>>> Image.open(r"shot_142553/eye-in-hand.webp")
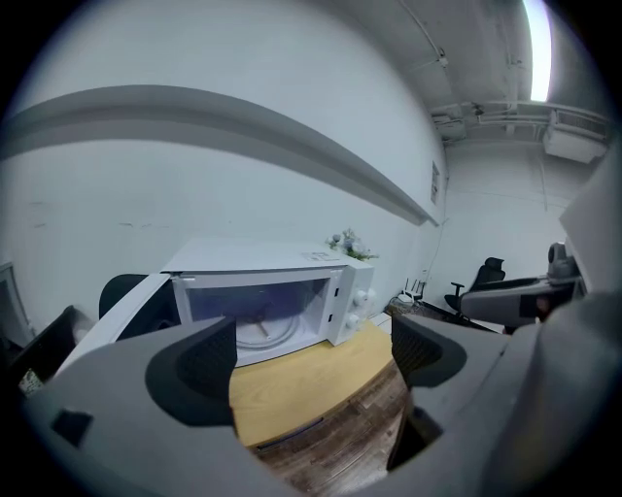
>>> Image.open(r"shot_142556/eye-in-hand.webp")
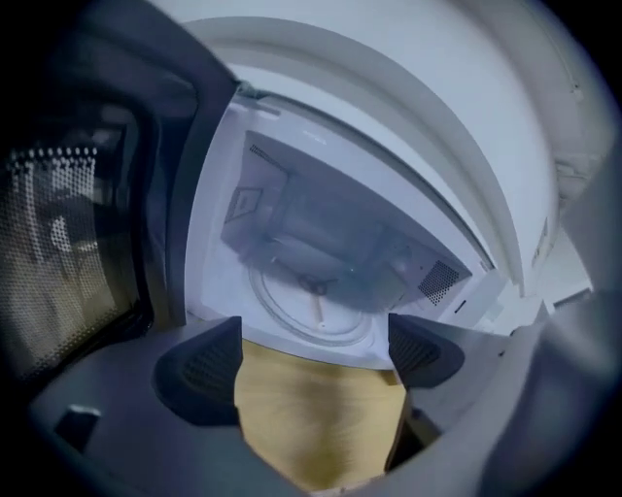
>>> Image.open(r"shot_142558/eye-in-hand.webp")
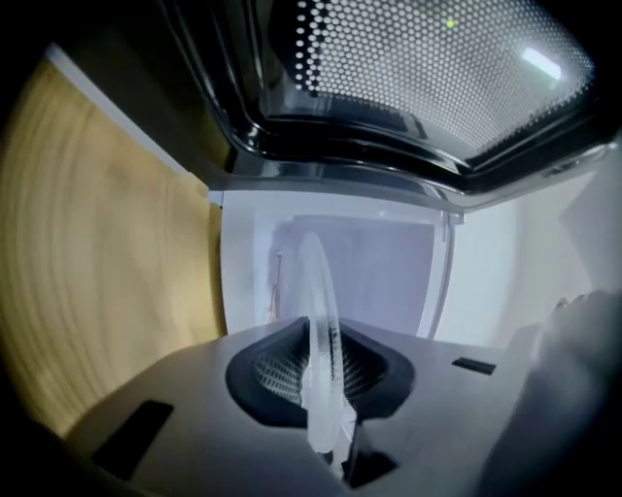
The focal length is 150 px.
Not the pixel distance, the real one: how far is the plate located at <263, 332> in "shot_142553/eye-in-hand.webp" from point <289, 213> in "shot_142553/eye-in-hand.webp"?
They're about 54.1 centimetres apart.
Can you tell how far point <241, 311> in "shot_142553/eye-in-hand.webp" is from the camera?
Roughly 39.0 centimetres from the viewpoint.
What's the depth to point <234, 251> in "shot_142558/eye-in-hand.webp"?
The depth is 11.3 centimetres.
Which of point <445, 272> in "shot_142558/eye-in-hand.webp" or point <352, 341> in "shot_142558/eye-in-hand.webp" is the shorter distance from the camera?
Going with point <352, 341> in "shot_142558/eye-in-hand.webp".
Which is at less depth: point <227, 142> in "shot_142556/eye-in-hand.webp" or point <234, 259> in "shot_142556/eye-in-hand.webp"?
Point <227, 142> in "shot_142556/eye-in-hand.webp", it seems.
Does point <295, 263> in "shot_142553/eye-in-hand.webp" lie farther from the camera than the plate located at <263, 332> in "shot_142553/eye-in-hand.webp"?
No.
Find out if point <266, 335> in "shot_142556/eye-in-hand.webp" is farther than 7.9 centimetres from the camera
Yes.
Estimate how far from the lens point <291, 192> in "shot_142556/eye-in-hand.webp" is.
Approximately 35.1 centimetres.
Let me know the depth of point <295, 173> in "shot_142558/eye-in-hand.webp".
About 8.1 centimetres.
